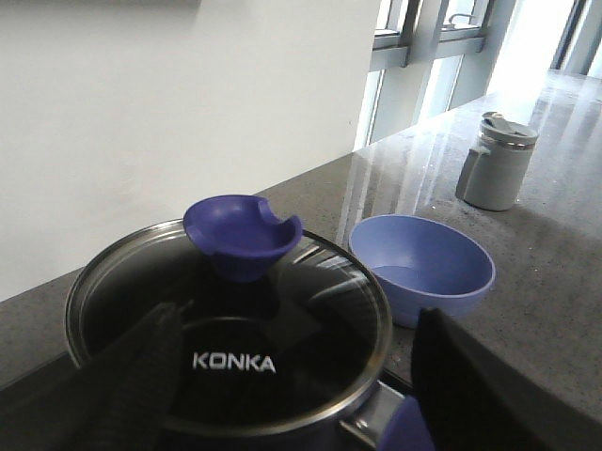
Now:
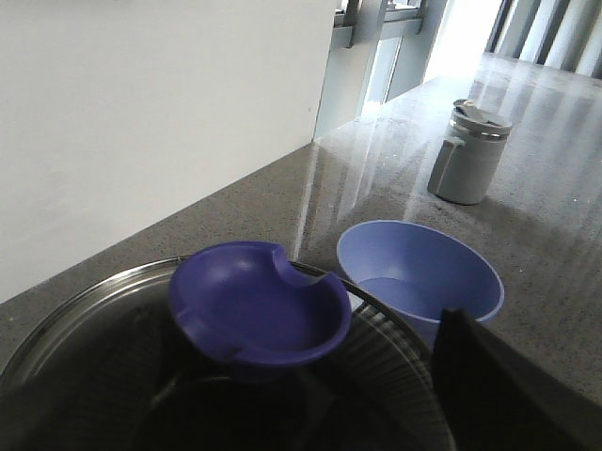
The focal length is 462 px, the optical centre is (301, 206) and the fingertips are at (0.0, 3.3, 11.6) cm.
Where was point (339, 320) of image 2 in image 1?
[291, 239]
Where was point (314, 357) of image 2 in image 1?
[267, 254]
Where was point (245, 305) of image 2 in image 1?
[232, 232]
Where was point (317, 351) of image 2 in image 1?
[269, 251]
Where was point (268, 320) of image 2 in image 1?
[243, 241]
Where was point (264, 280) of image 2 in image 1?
[250, 219]
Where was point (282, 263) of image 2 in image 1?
[265, 209]
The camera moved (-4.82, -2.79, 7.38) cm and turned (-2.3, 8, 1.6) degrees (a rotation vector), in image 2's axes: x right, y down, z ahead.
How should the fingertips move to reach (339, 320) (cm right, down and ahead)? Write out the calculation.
Match in image 1: (291, 239)
Lens distortion: small
Corrected for the turn = (291, 239) rotated by (2.3, -8, -1.6) degrees = (227, 222)
Shift in x = 227 - 339 = -112 px
Pixels from centre = 227 - 301 = -74 px
Depth = (focal length * move right - pixels from centre * move ahead) / shift = (462 * (-4.82) - (-74) * 7.38) / (-112) = (-2226.84 - (-546.12)) / (-112) = -1680.72 / (-112) = 15.0 cm
Right of the camera = (x - centre x) * depth / focal length = (339 - 301) * 15.0 / 462 = 1.2 cm
Down from the camera = (y - centre y) * depth / focal length = (320 - 206) * 15.0 / 462 = 3.7 cm
Offset = (right, down, depth) - fingertips = (1.2, 3.7, 15.0) - (0.0, 3.3, 11.6) = (1.2, 0.4, 3.4) cm
Would the fingertips close on that exact spot? no
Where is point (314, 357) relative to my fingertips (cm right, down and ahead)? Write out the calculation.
Match in image 1: (267, 254)
Lens distortion: small
Corrected for the turn = (267, 254) rotated by (2.3, -8, -1.6) degrees = (202, 238)
Shift in y = 238 - 357 = -119 px
Pixels from centre = 238 - 206 = 32 px
Depth = (focal length * move down - pixels from centre * move ahead) / shift = (462 * (-2.79) - 32 * 7.38) / (-119) = (-1288.98 - 236.16) / (-119) = -1525.14 / (-119) = 12.8 cm
Right of the camera = (x - centre x) * depth / focal length = (314 - 301) * 12.8 / 462 = 0.4 cm
Down from the camera = (y - centre y) * depth / focal length = (357 - 206) * 12.8 / 462 = 4.2 cm
Offset = (right, down, depth) - fingertips = (0.4, 4.2, 12.8) - (0.0, 3.3, 11.6) = (0.4, 0.9, 1.2) cm
Would the fingertips close on that exact spot? maybe
